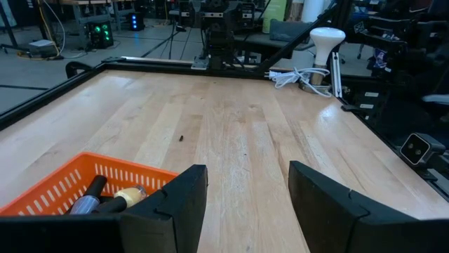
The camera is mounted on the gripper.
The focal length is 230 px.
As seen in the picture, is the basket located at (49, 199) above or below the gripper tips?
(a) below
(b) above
a
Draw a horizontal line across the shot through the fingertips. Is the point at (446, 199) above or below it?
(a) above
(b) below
b
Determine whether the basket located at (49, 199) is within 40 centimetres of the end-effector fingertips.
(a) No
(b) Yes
b
